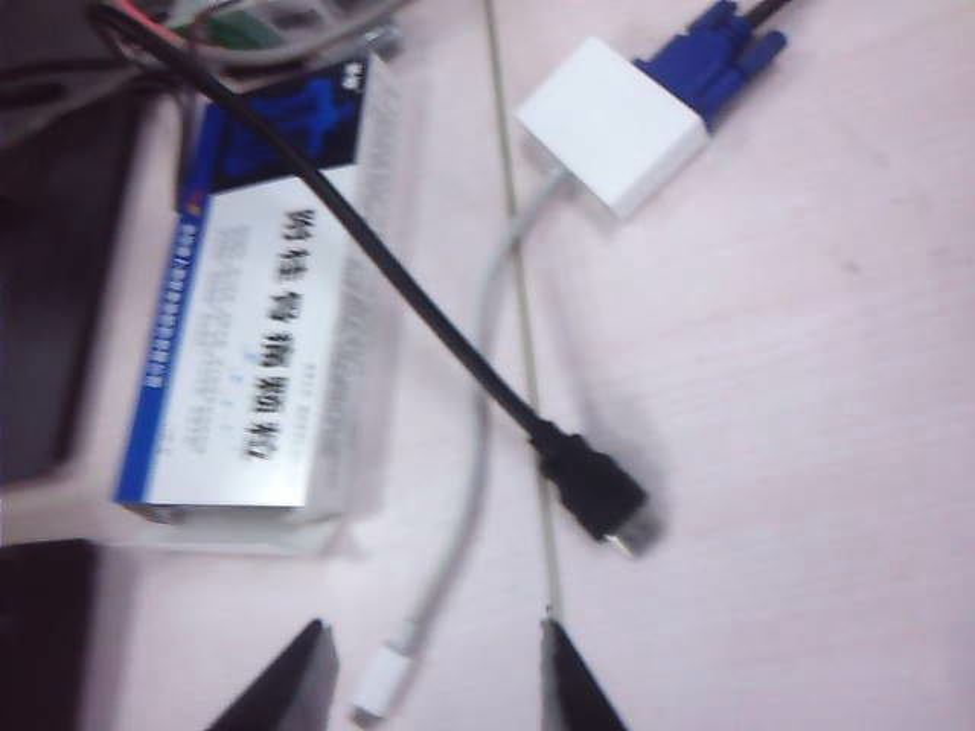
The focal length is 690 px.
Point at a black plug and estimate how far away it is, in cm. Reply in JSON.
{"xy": [604, 498], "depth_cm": 19.6}
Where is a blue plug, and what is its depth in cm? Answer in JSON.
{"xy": [712, 61], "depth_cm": 22.1}
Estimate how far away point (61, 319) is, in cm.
34.9
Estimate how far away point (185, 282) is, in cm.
29.4
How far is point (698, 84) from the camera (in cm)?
22.1
